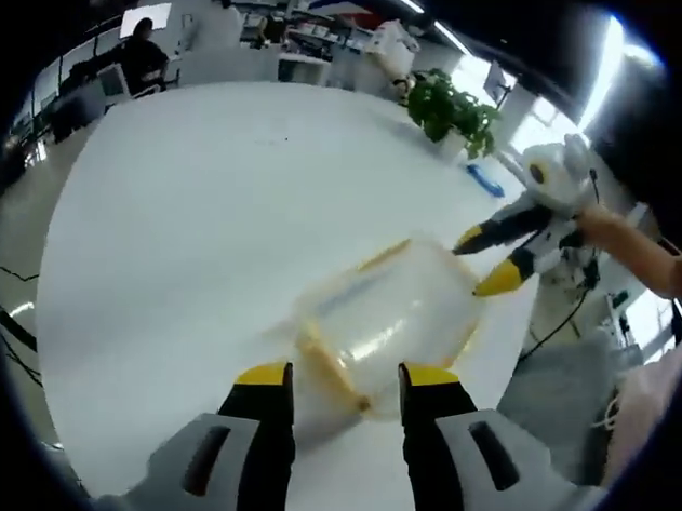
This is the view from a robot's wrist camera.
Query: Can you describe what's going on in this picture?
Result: A clear, yellow-edged plastic item lies on a large white table between the yellow-tipped jaws of a gripper, with another gripper at the right, a green potted plant, and people in the background.
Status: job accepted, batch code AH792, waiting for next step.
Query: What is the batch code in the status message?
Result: It's AH792.
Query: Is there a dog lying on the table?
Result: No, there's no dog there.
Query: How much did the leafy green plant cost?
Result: The photo can't tell me what the plant cost.
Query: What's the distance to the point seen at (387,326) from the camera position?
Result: ~236 millimeters
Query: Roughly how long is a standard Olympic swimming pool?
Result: An Olympic swimming pool is 50 metres long.
